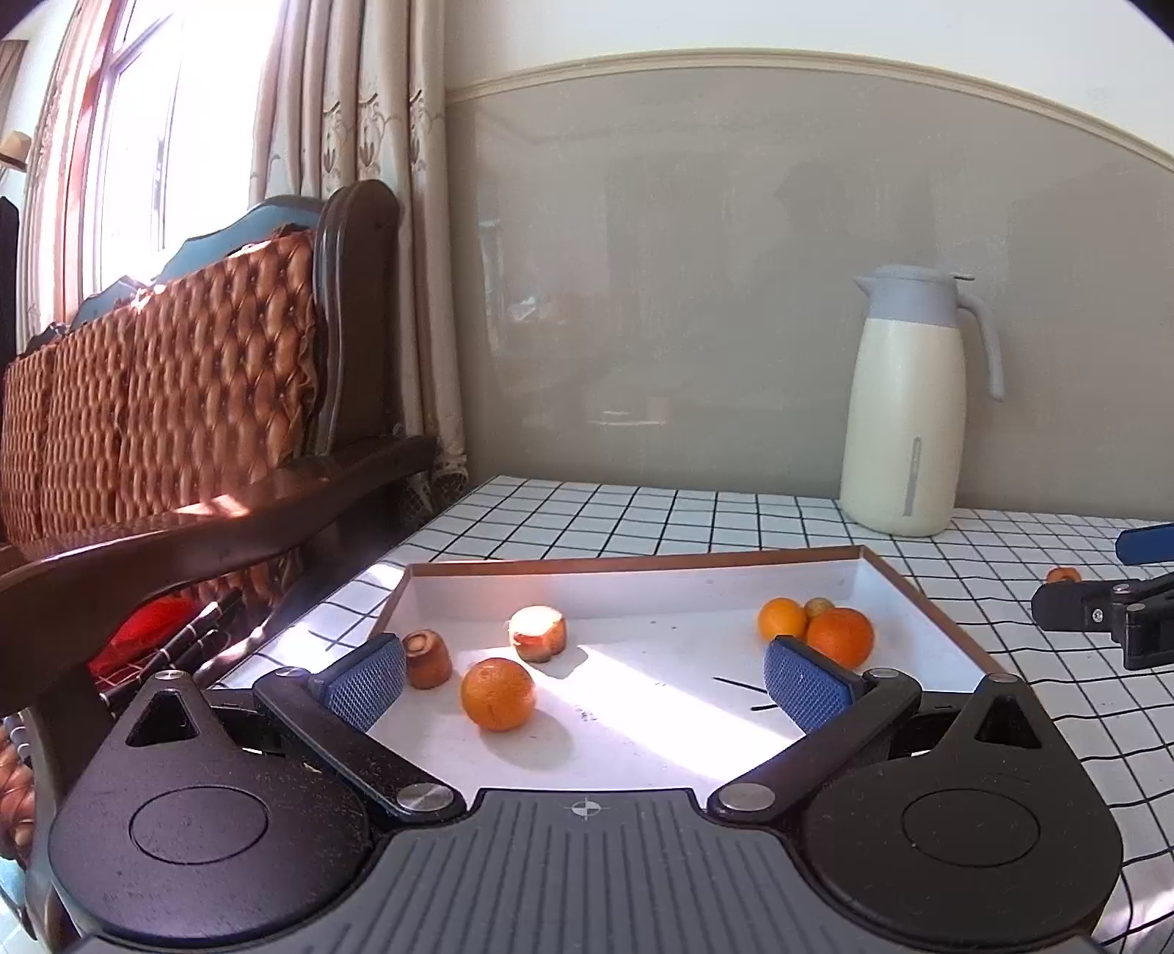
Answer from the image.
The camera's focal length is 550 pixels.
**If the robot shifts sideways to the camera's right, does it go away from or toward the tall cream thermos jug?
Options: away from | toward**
toward

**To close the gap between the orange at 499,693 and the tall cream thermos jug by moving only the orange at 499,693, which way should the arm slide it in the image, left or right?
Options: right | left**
right

